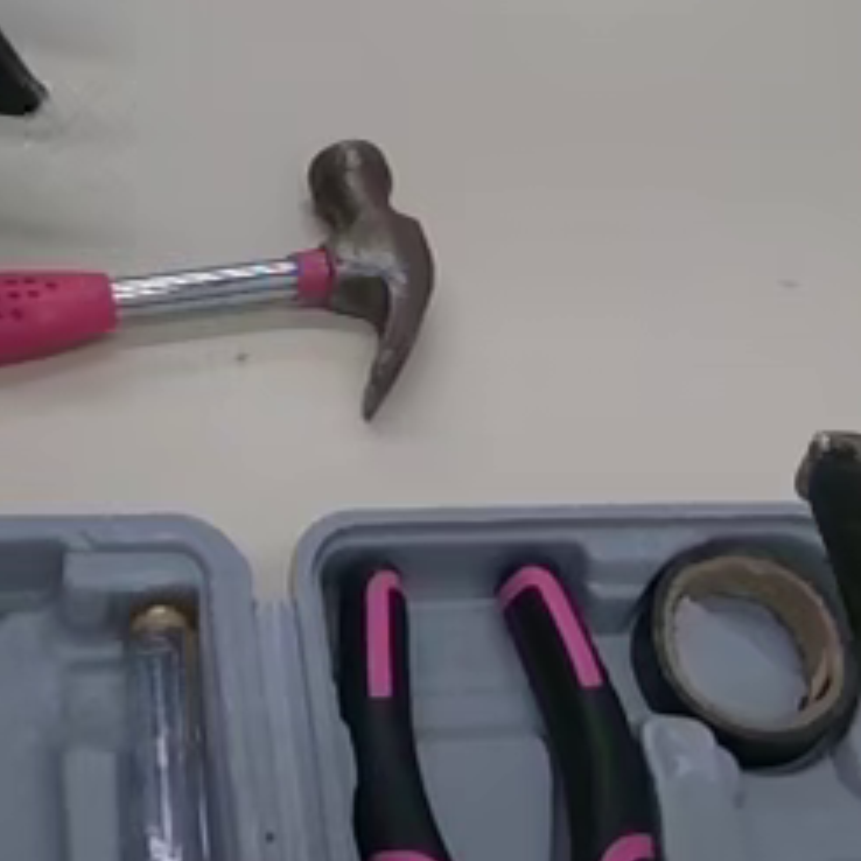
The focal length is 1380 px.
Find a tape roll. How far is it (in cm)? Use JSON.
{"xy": [757, 572], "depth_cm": 27.2}
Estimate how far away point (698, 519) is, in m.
0.273
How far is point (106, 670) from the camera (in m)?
0.248
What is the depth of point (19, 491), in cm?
28.1
